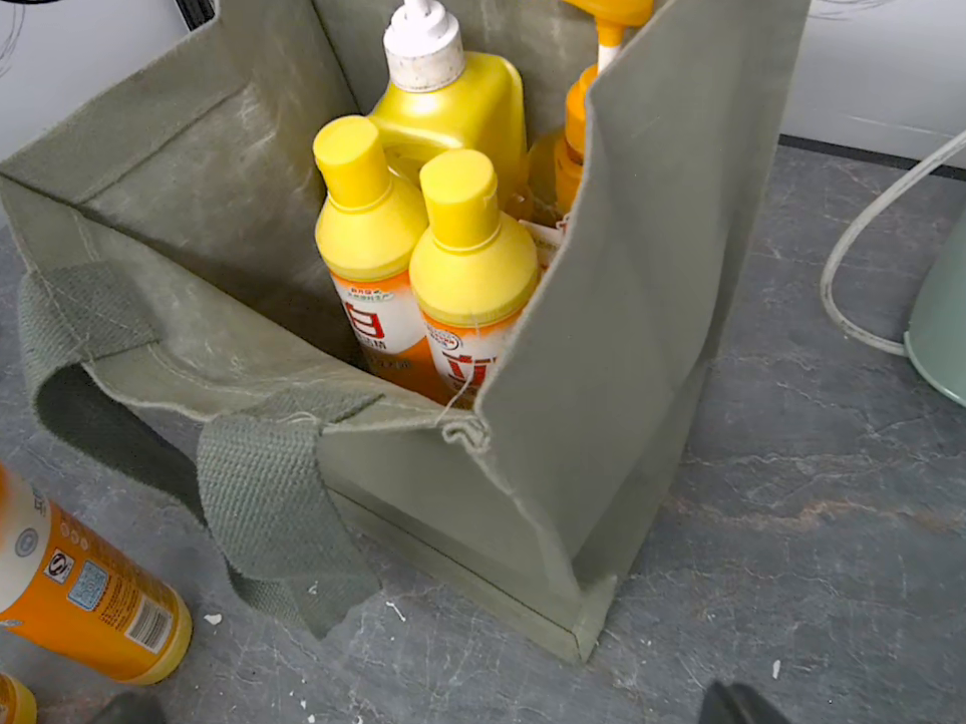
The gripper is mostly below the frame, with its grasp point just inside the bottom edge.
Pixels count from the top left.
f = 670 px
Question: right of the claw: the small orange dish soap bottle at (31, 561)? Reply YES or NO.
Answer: NO

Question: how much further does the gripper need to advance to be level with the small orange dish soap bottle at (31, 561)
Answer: 0.157 metres

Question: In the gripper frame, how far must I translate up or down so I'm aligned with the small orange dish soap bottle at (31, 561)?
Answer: 0.124 metres down

